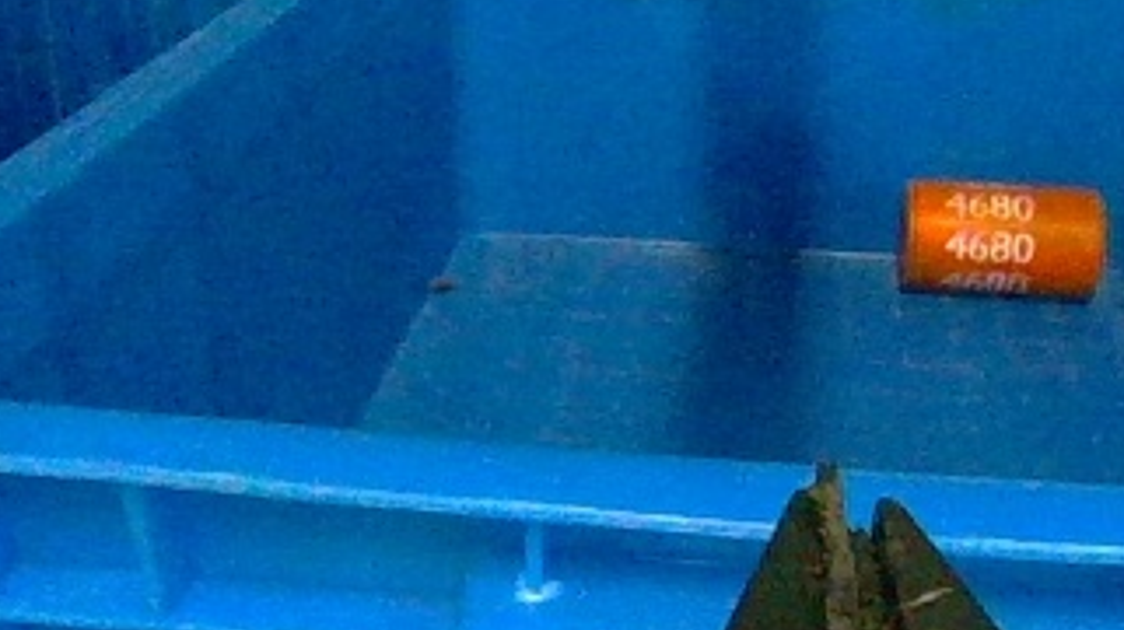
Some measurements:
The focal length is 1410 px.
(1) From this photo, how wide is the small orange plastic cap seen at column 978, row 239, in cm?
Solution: about 4.2 cm
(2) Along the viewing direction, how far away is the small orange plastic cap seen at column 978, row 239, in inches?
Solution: about 21.8 in
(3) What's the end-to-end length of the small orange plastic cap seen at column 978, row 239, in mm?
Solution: about 78 mm
